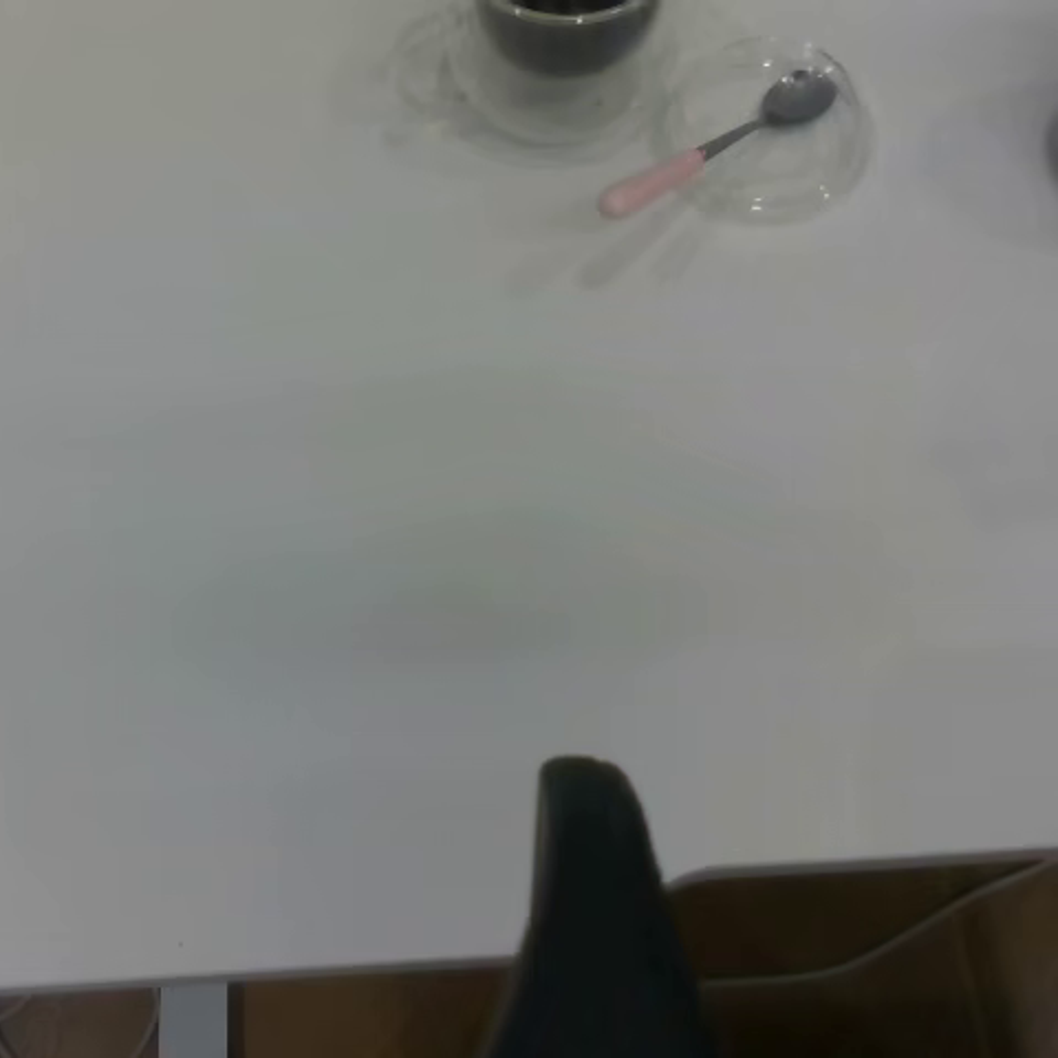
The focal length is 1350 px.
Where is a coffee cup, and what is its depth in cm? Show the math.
Location: (563, 34)
Endpoints: (490, 37), (640, 37)
Size in pixels = 640 - 490 = 150 px
Physical size: about 5.9 cm
Depth = focal length * physical size / size in pixels = 1350 * 5.9 / 150 = 53.1 cm
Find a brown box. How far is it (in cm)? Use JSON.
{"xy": [880, 951], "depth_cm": 115.1}
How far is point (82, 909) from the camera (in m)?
0.47
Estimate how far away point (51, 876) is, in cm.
47.2
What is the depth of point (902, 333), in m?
0.54
